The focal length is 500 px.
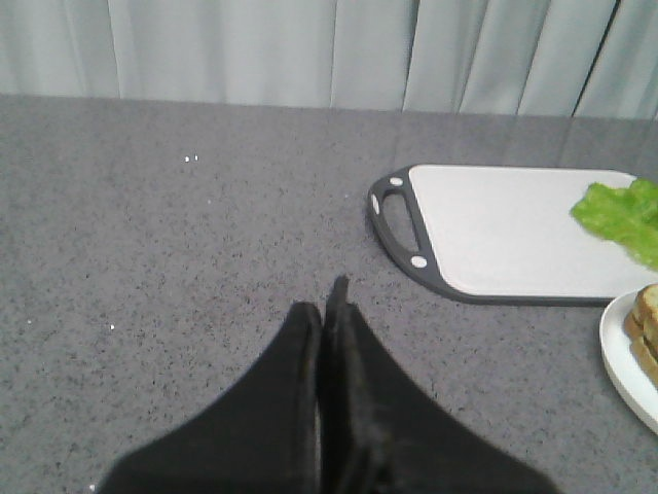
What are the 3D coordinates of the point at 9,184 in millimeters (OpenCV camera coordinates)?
(-353, -43, 560)

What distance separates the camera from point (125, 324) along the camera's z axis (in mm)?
409

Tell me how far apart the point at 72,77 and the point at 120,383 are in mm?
548

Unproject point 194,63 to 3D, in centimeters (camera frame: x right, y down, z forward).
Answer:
(-19.7, -23.4, 73.9)

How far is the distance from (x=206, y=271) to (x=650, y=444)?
0.370 metres

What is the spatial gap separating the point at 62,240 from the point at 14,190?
0.384 ft

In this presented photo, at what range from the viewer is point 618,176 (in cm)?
64.7

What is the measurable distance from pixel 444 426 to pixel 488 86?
794 mm

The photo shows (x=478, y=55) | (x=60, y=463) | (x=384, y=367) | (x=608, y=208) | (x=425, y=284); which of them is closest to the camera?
(x=384, y=367)

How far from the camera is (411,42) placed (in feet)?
2.418

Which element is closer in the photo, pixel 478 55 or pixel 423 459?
pixel 423 459

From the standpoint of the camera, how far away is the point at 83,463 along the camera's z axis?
0.317 metres

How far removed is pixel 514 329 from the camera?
0.428 meters

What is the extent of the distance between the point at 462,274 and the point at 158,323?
0.893 feet

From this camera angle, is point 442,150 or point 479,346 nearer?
point 479,346

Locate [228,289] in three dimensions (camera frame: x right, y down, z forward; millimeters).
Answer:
(-90, 58, 446)

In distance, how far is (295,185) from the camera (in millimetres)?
595

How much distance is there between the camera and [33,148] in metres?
0.629

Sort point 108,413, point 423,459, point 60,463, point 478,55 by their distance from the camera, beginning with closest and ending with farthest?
point 423,459 → point 60,463 → point 108,413 → point 478,55

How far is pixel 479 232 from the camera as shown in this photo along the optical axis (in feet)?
1.741

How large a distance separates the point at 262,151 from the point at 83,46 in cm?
30.7

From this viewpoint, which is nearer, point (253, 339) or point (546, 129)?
point (253, 339)

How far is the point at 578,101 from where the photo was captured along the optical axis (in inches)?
31.83
